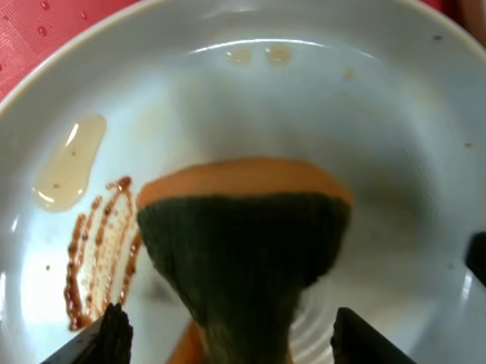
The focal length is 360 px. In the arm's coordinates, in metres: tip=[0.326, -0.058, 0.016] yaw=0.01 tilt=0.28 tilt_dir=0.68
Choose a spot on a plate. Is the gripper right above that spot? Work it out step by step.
Plate: pixel (350, 85)
Going straight down, the gripper lands at: (228, 329)
Offset right in the image ≈ 0.042 m
Offset up in the image ≈ 0.063 m
Image right, in the arm's axes = (cos(yaw), sin(yaw)) = (cos(0.01), sin(0.01)) = (1.000, 0.010)
Image up, in the arm's axes = (-sin(yaw), cos(yaw)) = (-0.010, 1.000)
Move = offset right × image right + offset up × image up = 0.042 × (1.000, 0.010) + 0.063 × (-0.010, 1.000) = (0.041, 0.063) m
Target = tip + move = (0.326, -0.058) + (0.041, 0.063) = (0.367, 0.005) m
Length of the move = √(0.041² + 0.063²) = 0.075 m
Lined up (within 0.02 m)? 0.075 ≥ 0.02, so no
